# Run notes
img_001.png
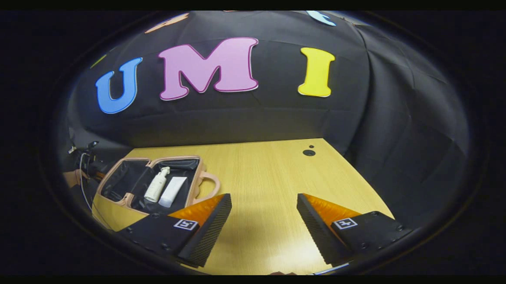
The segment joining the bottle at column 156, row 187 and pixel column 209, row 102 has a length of 38.6 cm.
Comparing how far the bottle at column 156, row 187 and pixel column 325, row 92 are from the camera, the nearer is the bottle at column 156, row 187.
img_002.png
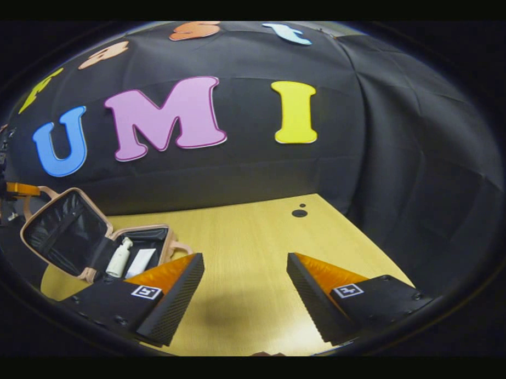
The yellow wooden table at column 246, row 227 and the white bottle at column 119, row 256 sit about 41.0 cm from each other.
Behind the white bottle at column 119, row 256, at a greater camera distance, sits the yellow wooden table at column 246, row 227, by 21.7 cm.
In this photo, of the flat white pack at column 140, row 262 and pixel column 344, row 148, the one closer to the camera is the flat white pack at column 140, row 262.
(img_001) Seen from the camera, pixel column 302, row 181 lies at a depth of 38.6 cm.
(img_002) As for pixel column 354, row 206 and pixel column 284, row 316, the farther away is pixel column 354, row 206.
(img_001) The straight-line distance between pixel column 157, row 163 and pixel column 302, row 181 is 54.2 cm.
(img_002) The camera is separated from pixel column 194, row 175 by 52.9 cm.
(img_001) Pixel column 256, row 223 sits 25.6 cm from the camera.
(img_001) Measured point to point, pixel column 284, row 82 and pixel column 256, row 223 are 52.4 cm apart.
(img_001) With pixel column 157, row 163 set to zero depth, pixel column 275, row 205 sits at -8.5 cm.
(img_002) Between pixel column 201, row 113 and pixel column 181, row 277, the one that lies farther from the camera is pixel column 201, row 113.
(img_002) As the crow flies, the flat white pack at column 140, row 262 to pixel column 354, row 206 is 95.4 cm.
